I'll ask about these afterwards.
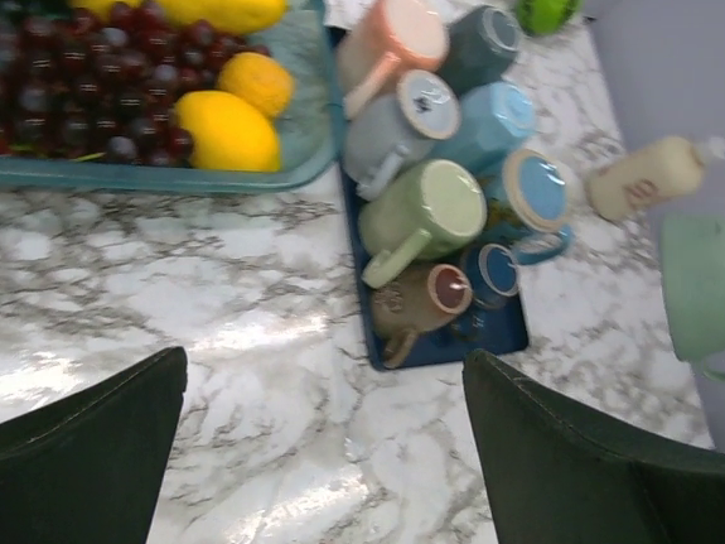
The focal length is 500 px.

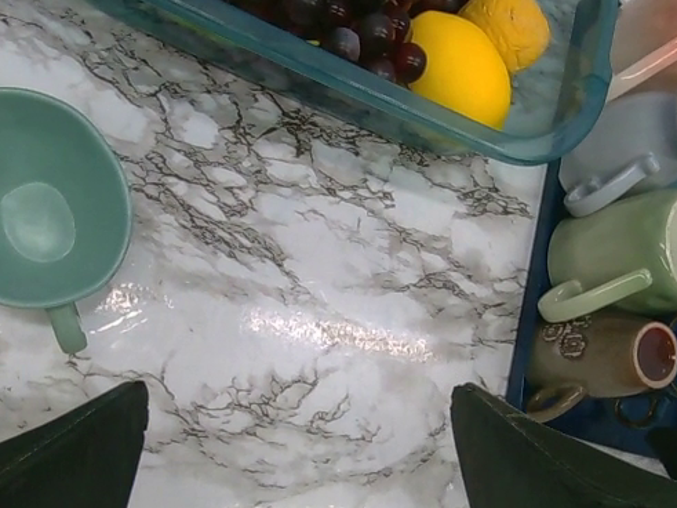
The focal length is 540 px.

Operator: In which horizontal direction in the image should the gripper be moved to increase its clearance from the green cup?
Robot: right
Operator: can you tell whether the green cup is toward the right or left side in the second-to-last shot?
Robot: right
